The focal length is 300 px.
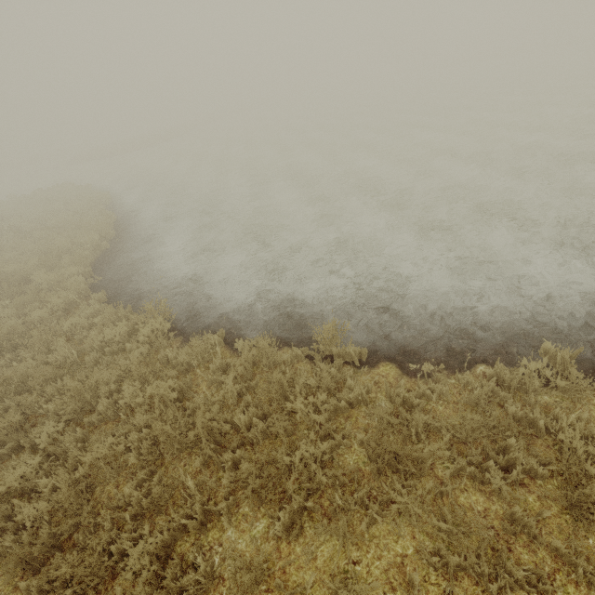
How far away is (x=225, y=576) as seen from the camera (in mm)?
3145

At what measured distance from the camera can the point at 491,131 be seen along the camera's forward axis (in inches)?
631

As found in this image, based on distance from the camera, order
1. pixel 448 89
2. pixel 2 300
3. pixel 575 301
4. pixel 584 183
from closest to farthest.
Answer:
pixel 575 301 < pixel 2 300 < pixel 584 183 < pixel 448 89

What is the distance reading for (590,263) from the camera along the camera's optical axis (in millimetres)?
6180

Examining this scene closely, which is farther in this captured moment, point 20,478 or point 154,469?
point 20,478

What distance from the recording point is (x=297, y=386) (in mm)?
4309

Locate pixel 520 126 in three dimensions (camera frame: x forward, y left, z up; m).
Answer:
(15.71, -11.76, 9.01)

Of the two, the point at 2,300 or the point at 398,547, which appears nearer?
the point at 398,547

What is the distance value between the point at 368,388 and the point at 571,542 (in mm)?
2433

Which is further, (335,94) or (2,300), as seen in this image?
(335,94)

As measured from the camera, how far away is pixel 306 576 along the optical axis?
303 centimetres

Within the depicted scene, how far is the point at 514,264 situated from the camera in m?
6.62

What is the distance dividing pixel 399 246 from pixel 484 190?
15.4ft

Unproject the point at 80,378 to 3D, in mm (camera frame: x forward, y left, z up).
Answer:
(5672, 4139, -1551)

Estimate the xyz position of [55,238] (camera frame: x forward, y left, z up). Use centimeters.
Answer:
(1185, 965, 235)

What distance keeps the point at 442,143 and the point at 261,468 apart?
58.9 feet

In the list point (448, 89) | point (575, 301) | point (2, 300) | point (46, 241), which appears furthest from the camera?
point (448, 89)

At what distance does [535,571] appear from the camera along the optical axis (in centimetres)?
264

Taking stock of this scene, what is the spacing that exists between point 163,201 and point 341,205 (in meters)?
10.6

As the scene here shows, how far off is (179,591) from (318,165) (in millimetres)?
17682

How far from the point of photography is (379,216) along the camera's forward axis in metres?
10.0

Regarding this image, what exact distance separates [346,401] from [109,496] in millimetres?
3461
